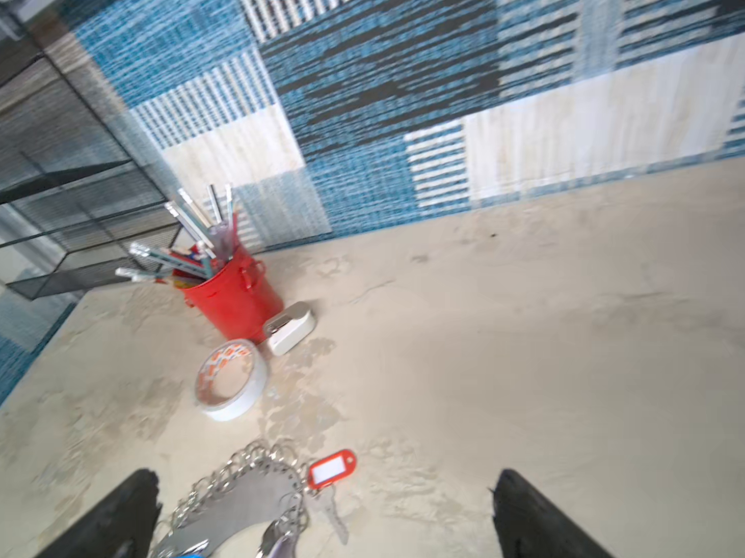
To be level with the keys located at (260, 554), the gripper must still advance 0.112m.
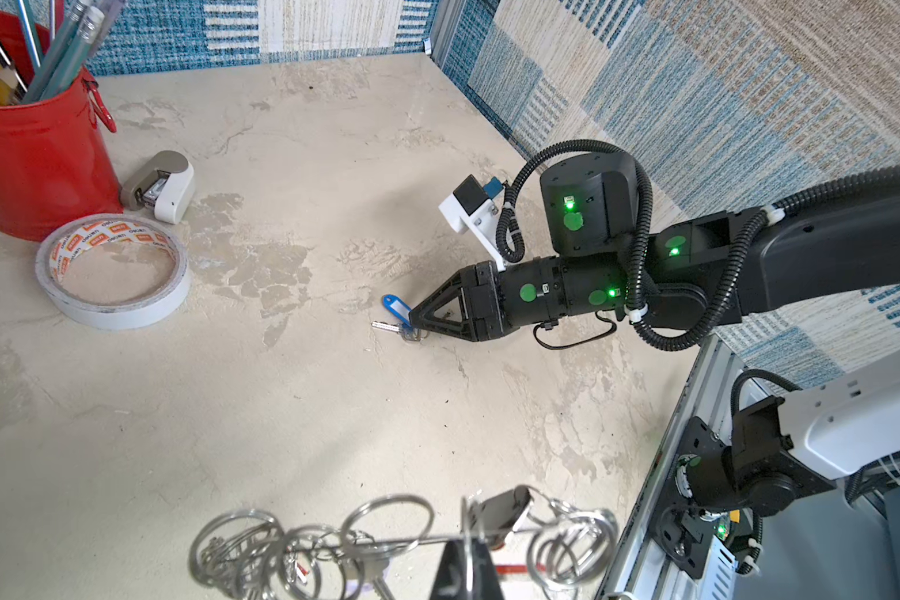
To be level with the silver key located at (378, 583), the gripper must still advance 0.126m.
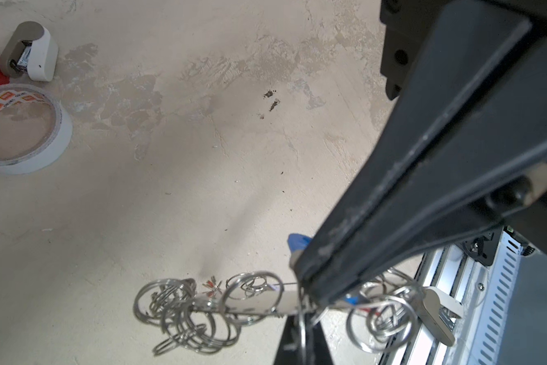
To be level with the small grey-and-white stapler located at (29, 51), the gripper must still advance 0.287m.
